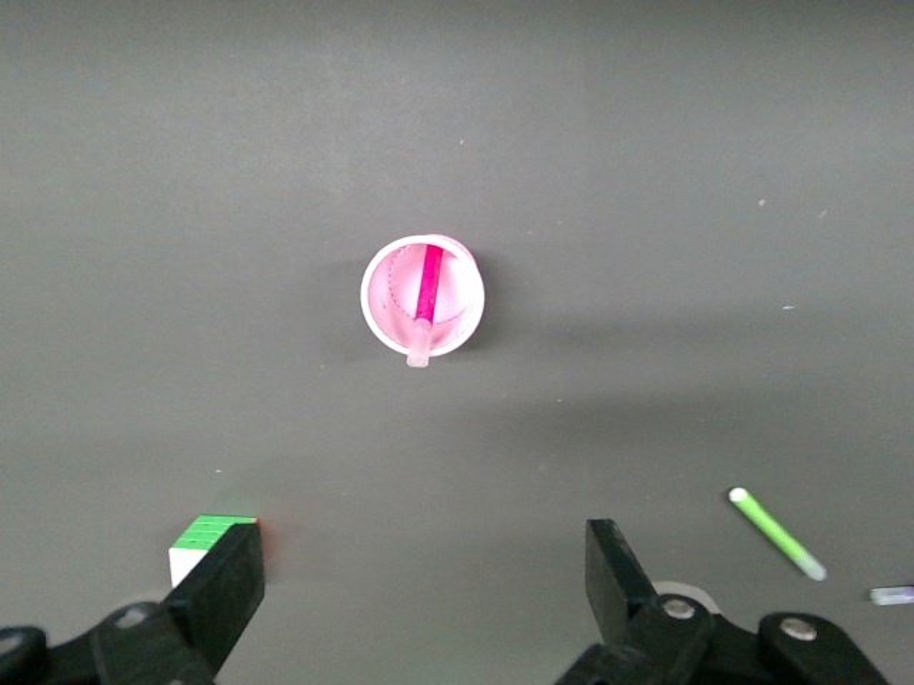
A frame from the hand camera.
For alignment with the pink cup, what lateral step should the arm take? Left by 5.0 centimetres.
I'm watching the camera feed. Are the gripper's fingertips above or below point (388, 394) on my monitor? Below.
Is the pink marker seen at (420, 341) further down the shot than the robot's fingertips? No.
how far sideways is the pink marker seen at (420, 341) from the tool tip Left by 2.0 centimetres.
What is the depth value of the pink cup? About 49.8 centimetres.
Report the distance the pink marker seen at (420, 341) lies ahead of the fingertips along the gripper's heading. About 25.0 centimetres.
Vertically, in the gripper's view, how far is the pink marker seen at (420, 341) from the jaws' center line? Up by 4.6 centimetres.
